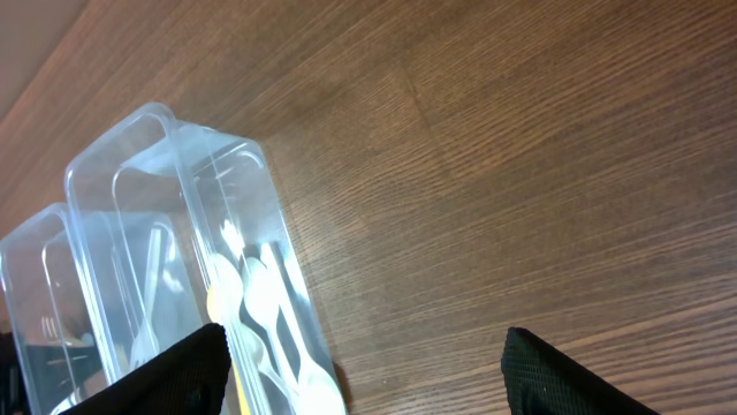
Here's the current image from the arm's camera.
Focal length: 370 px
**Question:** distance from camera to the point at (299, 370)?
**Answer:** Approximately 306 millimeters.

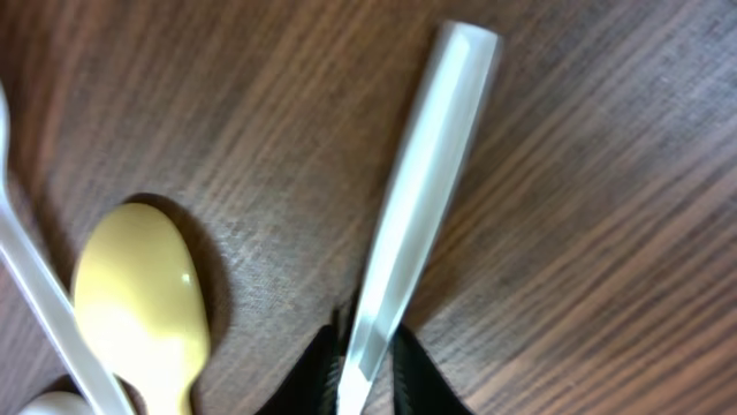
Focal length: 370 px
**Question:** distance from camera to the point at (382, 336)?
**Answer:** Approximately 93 millimeters.

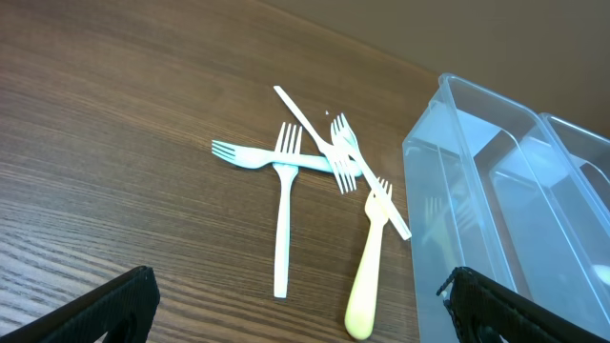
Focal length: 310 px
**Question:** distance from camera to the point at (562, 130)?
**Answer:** Approximately 365 millimeters.

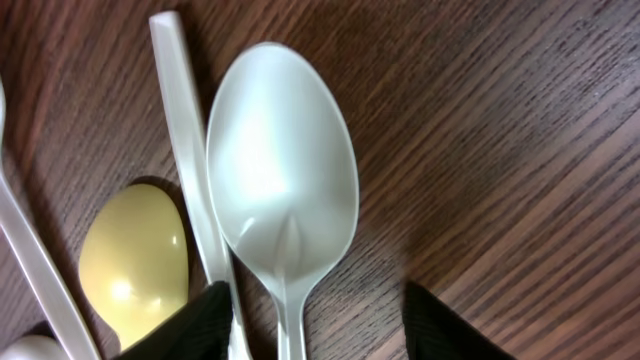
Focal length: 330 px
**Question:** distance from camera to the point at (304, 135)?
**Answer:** Approximately 81 millimeters.

